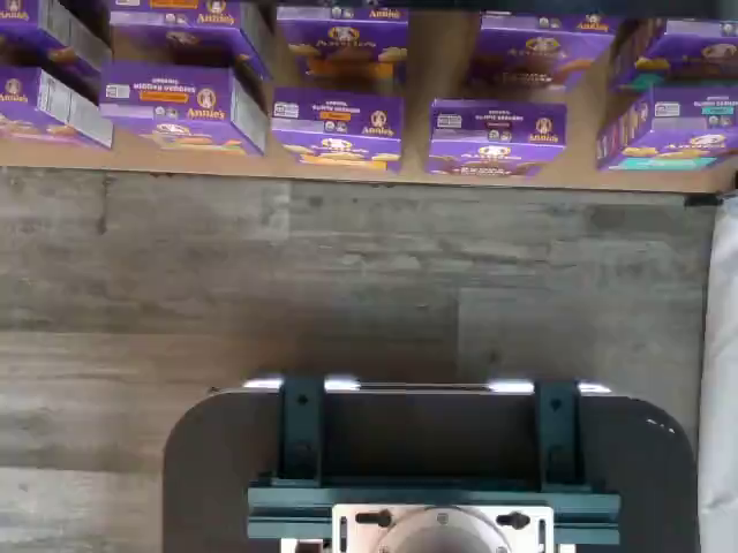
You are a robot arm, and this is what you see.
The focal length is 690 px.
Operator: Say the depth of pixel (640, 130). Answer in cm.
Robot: 76.0 cm
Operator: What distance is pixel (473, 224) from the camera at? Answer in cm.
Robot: 100.9 cm
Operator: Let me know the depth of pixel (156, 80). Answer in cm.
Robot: 73.4 cm
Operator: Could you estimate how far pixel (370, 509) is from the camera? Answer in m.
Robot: 0.598 m
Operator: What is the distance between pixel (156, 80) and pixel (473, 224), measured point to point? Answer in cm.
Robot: 47.8 cm
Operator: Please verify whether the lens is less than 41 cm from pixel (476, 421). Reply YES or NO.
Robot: NO
